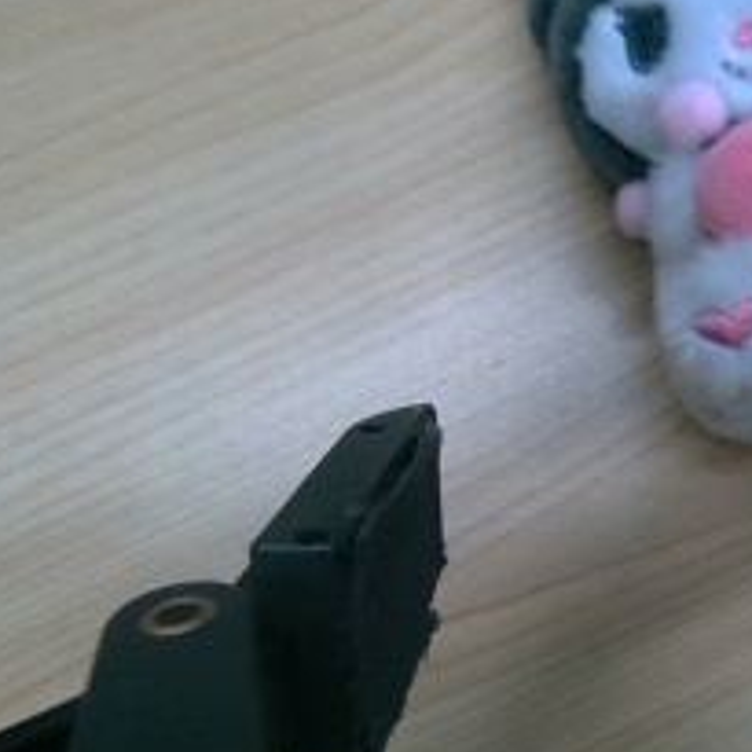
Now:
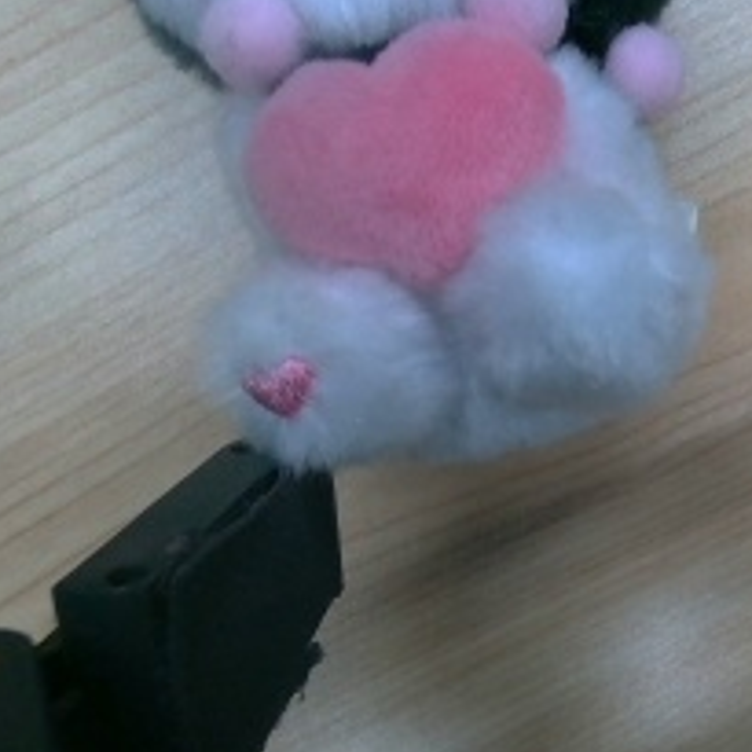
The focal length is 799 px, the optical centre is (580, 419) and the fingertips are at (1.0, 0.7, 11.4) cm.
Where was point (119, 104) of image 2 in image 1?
[494, 210]
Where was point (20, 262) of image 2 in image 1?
[409, 317]
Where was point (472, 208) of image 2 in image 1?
out of view
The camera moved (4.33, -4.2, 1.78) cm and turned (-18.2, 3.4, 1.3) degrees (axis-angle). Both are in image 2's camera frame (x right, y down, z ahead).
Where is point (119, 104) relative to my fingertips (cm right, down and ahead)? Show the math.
In image 1: (494, 210)
Lens distortion: small
With the camera's turn undone = (494, 210) rotated by (18.2, -3.4, -1.3) degrees = (420, -98)
Parallax in x = 420 - 119 = 301 px
Pixels from centre = 420 - 580 = -160 px
Depth = (focal length * move right - pixels from centre * move ahead) / parallax = (799 * 4.33 - (-160) * 1.78) / 301 = (3459.67 - (-284.8)) / 301 = 3744.47 / 301 = 12.4 cm
Right of the camera = (x - centre x) * depth / focal length = (119 - 580) * 12.4 / 799 = -7.2 cm
Down from the camera = (y - centre y) * depth / focal length = (104 - 419) * 12.4 / 799 = -4.9 cm
Offset = (right, down, depth) - fingertips = (-7.2, -4.9, 12.4) - (1.0, 0.7, 11.4) = (-8.2, -5.6, 1.0) cm
Between the fingers? no
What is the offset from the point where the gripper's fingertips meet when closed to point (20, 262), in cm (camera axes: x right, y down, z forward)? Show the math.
In image 1: (409, 317)
Lens distortion: small
With the camera's turn undone = (409, 317) rotated by (18.2, -3.4, -1.3) degrees = (333, 39)
Parallax in x = 333 - 20 = 313 px
Pixels from centre = 333 - 580 = -247 px
Depth = (focal length * move right - pixels from centre * move ahead) / parallax = (799 * 4.33 - (-247) * 1.78) / 313 = (3459.67 - (-439.66)) / 313 = 3899.33 / 313 = 12.5 cm
Right of the camera = (x - centre x) * depth / focal length = (20 - 580) * 12.5 / 799 = -8.8 cm
Down from the camera = (y - centre y) * depth / focal length = (262 - 419) * 12.5 / 799 = -2.5 cm
Offset = (right, down, depth) - fingertips = (-8.8, -2.5, 12.5) - (1.0, 0.7, 11.4) = (-9.8, -3.2, 1.1) cm
Between the fingers? no
